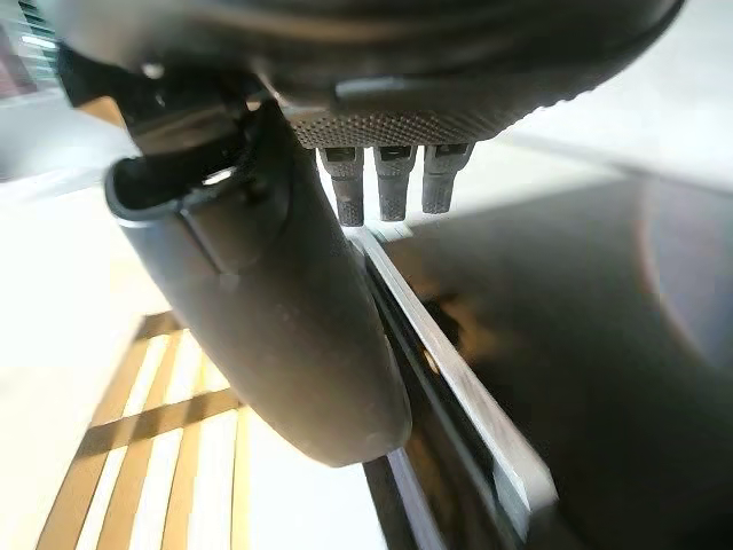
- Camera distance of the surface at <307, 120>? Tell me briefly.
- Looks like 83 mm.
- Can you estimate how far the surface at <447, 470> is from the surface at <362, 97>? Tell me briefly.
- Roughly 164 mm in a straight line.
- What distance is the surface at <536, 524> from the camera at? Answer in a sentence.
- The surface at <536, 524> sits about 132 mm away.
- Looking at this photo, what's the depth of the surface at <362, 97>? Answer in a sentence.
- It's roughly 75 mm from the lens.
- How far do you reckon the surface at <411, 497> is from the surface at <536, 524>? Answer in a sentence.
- I'd say 67 mm.
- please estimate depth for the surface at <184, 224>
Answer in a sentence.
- It's 55 mm away.
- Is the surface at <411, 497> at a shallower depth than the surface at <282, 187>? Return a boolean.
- false
